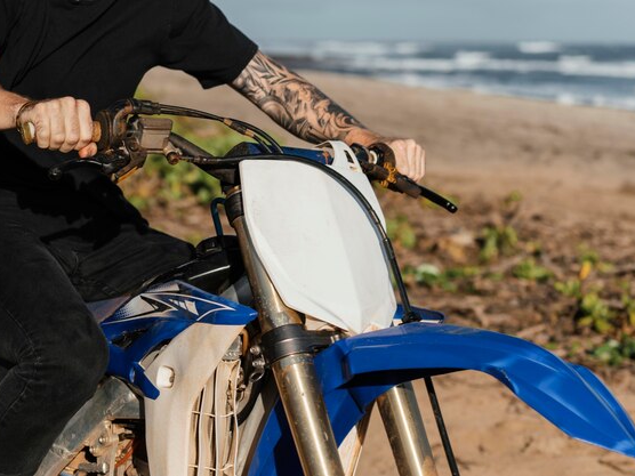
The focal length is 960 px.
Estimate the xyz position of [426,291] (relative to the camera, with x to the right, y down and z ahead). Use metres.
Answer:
(0.73, 0.36, 6.42)

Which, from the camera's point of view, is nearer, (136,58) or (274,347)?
(274,347)

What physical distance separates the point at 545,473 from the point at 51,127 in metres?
2.84

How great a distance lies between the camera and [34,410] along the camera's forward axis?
94.5 inches

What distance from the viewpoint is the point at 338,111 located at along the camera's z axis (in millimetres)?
3278

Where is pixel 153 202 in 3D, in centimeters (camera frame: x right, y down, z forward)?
(-143, -31, 838)

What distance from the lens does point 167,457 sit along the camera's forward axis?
2.39m

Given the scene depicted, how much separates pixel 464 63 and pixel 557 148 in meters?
40.7

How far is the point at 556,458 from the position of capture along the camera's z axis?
168 inches

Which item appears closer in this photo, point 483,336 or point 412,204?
point 483,336

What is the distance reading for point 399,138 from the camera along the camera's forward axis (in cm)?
295

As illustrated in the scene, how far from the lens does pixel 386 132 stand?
15418 mm

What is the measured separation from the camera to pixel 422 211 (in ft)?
27.6

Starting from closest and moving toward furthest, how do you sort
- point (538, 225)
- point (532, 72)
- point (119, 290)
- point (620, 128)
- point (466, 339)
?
point (466, 339) < point (119, 290) < point (538, 225) < point (620, 128) < point (532, 72)

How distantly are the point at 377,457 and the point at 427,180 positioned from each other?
6477 mm

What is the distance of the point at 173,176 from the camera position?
857cm

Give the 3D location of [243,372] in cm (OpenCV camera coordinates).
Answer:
(-19, 35, 246)

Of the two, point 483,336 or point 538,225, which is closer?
point 483,336

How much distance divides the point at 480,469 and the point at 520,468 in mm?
176

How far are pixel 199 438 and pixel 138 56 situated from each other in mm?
1331

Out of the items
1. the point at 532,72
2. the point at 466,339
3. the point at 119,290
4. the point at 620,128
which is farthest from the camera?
the point at 532,72

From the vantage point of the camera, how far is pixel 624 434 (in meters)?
1.98

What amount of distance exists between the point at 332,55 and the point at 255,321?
7304cm
